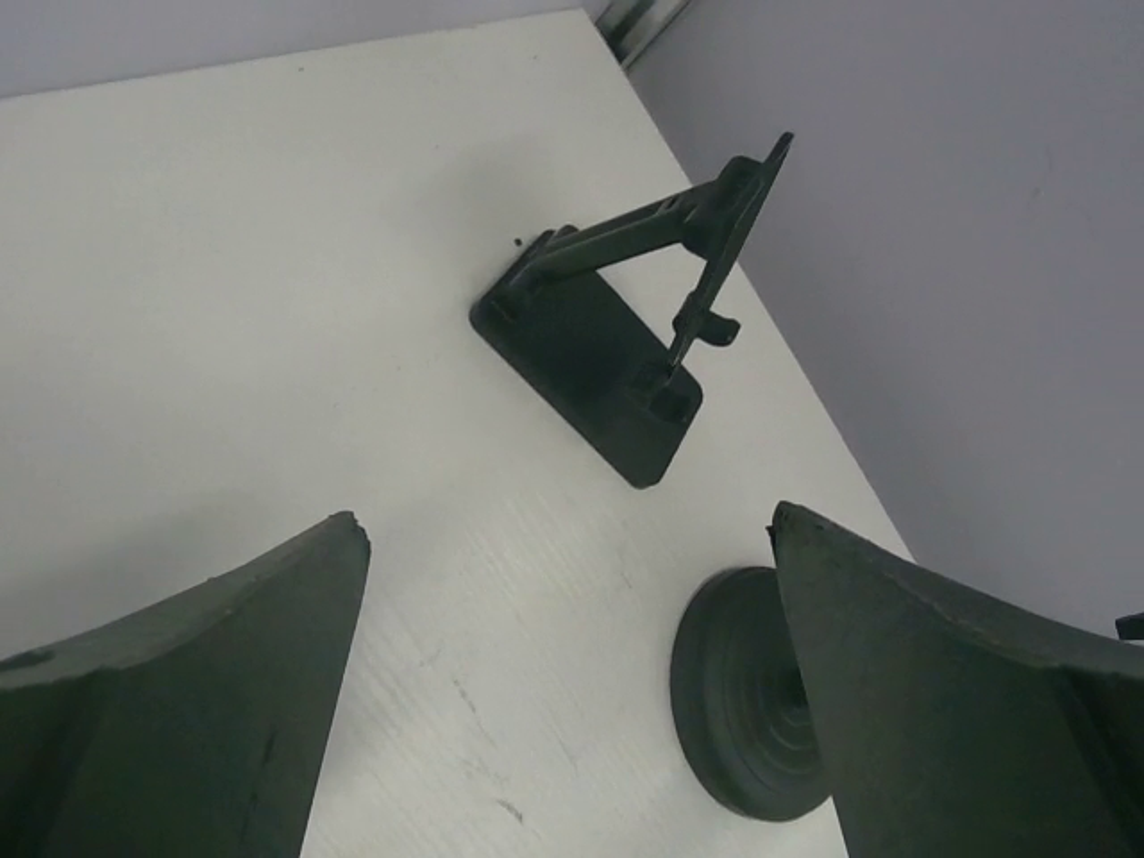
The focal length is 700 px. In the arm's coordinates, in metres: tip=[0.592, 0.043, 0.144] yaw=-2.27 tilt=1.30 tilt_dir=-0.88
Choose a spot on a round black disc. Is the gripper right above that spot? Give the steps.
Round black disc: at (740, 710)
Going straight down, the gripper lands at: (384, 592)
Error right in the image ≈ 0.158 m
Error up in the image ≈ -0.038 m
Image right, in the arm's axes = (cos(yaw), sin(yaw)) = (cos(-2.27), sin(-2.27)) = (-0.644, -0.765)
Image up, in the arm's axes = (-sin(yaw), cos(yaw)) = (0.765, -0.644)
Move = error right × image right + error up × image up = 0.158 × (-0.644, -0.765) + (-0.038) × (0.765, -0.644) = (-0.131, -0.096) m
New position = tip + move = (0.592, 0.043) + (-0.131, -0.096) = (0.461, -0.053) m
Distance to move = √((-0.131)² + (-0.096)²) = 0.162 m
Lined up (within 0.02 m)? 0.162 ≥ 0.02, so no
